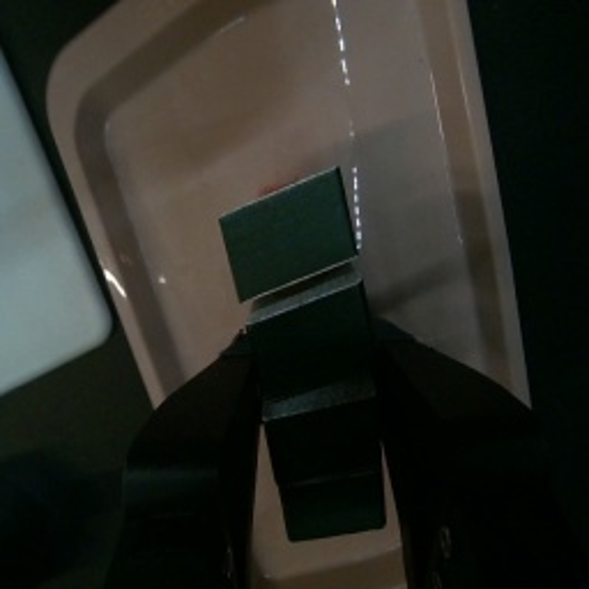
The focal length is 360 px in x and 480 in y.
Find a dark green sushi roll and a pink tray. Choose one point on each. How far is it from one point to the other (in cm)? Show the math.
Dark green sushi roll: at (295, 245), depth: about 9.8 cm
Pink tray: at (171, 139), depth: about 16.2 cm
Offset in the image plane: about 7.1 cm
Depth offset = 16.2 - 9.8 = 6.4 cm
Straight-line distance = sqrt(offset in the image plane^2 + depth offset^2) = sqrt(7.1^2 + 6.4^2) = 9.6 cm
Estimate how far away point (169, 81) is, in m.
0.157
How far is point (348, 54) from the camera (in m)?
0.151
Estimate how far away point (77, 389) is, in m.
0.188
